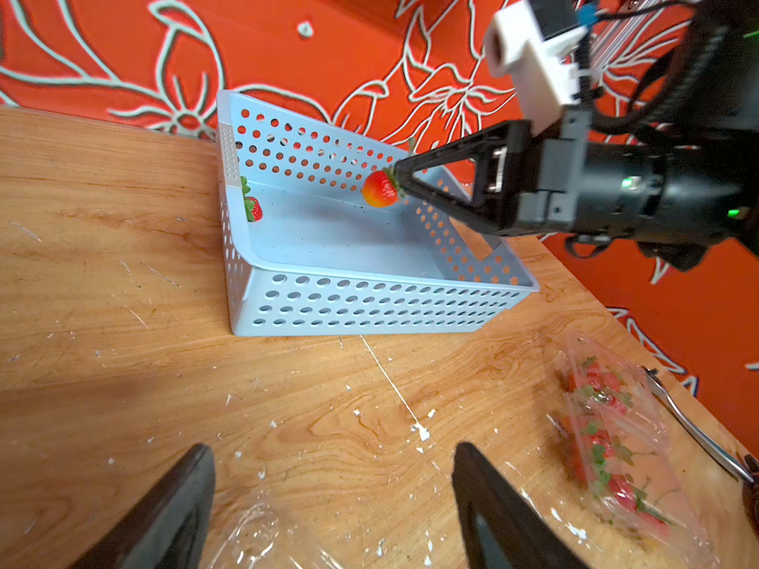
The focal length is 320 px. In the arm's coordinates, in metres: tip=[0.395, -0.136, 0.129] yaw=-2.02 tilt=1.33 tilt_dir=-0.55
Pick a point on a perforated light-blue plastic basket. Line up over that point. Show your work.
Perforated light-blue plastic basket: pixel (366, 302)
Where the gripper would land: (248, 541)
Offset right in the picture ≈ 0.052 m
Offset up in the picture ≈ 0.132 m
Picture right, in the arm's axes = (cos(yaw), sin(yaw)) = (cos(-2.02), sin(-2.02)) = (-0.434, -0.901)
Picture up, in the arm's axes = (-sin(yaw), cos(yaw)) = (0.901, -0.434)
Move = offset right * picture right + offset up * picture up = 0.052 * (-0.434, -0.901) + 0.132 * (0.901, -0.434) = (0.096, -0.104) m
Goal = tip + move = (0.395, -0.136) + (0.096, -0.104) = (0.491, -0.240) m
Distance to move = sqrt(0.096^2 + (-0.104)^2) = 0.142 m
Already lined up (within 0.02 m)? 0.142 >= 0.02, so no
